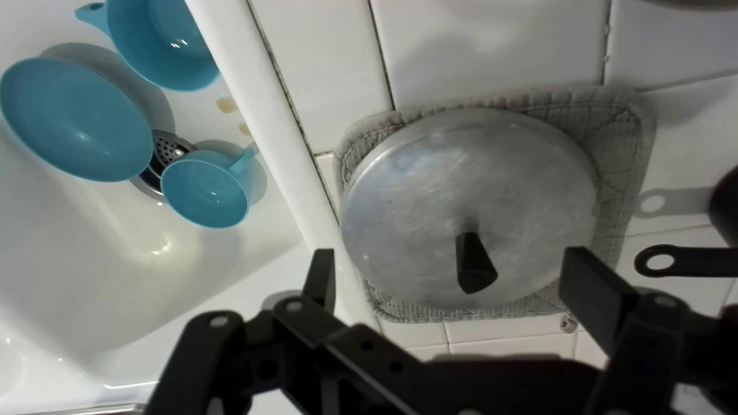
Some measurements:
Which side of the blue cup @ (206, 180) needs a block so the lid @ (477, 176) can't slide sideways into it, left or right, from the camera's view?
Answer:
right
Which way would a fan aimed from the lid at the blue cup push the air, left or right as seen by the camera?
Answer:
left
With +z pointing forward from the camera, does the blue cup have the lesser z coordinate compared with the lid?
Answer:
no
